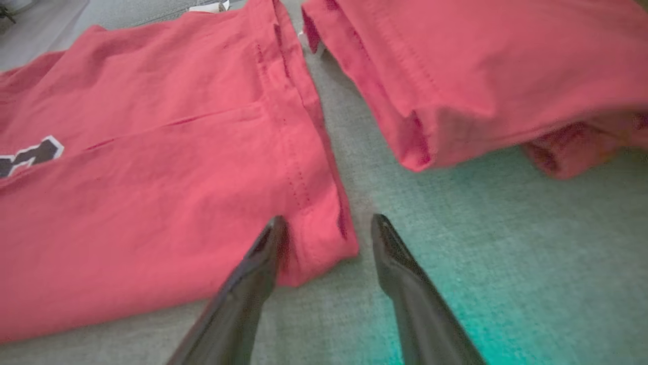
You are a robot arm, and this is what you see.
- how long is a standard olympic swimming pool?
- 50 metres
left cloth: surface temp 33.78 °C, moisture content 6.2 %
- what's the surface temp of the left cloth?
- 33.78 °C
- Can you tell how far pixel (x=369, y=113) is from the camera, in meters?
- 0.127 metres
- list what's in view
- red folded cloths, two dark gripper fingers, grey-green fabric surface
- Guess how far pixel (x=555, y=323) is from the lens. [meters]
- 0.078 metres
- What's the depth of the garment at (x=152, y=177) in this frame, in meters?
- 0.116 metres
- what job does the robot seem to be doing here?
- It looks like it's folding or handling pieces of cloth.
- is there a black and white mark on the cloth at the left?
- Yes, there's a black and white mark near its left edge.
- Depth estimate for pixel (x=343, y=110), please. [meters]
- 0.130 metres
